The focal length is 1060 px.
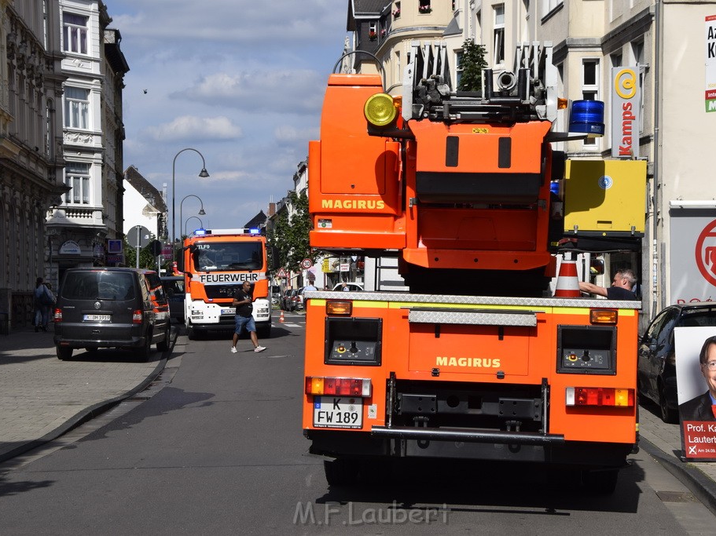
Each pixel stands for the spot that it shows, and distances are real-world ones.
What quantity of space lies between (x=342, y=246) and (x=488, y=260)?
1.20 metres

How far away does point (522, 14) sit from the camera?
34.2m

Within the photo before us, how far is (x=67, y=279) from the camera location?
21.5 metres

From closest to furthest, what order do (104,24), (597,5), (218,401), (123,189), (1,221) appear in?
(218,401)
(597,5)
(1,221)
(104,24)
(123,189)

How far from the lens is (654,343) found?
14293 mm

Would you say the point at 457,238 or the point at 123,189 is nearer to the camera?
the point at 457,238

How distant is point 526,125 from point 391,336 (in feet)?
5.87

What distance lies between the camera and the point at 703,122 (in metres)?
23.6

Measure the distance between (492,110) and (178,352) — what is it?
1970 centimetres

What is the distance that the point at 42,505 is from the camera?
7.99 meters

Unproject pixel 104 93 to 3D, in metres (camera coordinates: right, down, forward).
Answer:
(-14.43, -9.92, 60.32)

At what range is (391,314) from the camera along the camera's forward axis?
7.51m

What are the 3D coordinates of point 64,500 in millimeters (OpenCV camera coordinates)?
(-2261, 1795, 8186)

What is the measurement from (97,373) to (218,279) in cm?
1184

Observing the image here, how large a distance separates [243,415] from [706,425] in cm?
625

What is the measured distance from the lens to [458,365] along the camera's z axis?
24.5ft

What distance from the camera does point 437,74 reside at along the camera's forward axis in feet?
25.4

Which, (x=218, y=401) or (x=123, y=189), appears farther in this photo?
(x=123, y=189)

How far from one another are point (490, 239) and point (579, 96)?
20.3 meters

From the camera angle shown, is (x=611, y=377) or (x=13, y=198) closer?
(x=611, y=377)

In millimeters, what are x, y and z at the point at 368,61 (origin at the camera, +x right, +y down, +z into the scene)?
(766, -15457, 79059)

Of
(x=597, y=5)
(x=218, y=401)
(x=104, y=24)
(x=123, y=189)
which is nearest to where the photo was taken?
(x=218, y=401)

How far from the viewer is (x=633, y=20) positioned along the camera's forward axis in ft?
81.9
